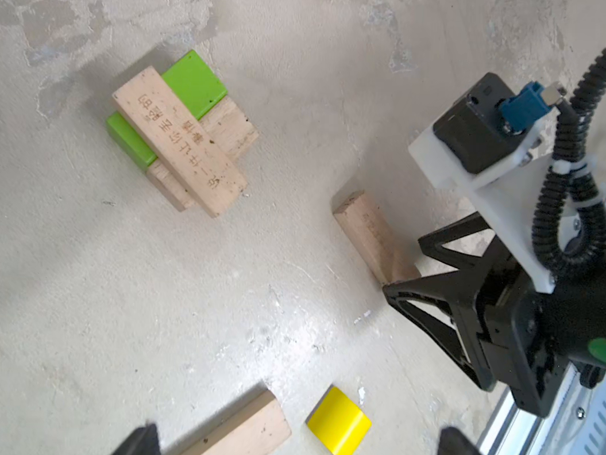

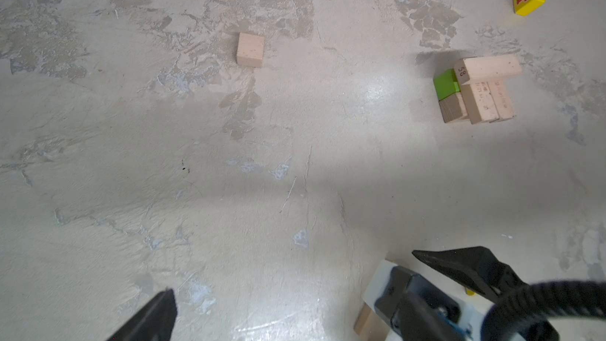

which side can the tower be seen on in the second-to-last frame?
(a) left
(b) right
(a) left
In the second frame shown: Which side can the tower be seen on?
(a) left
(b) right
(b) right
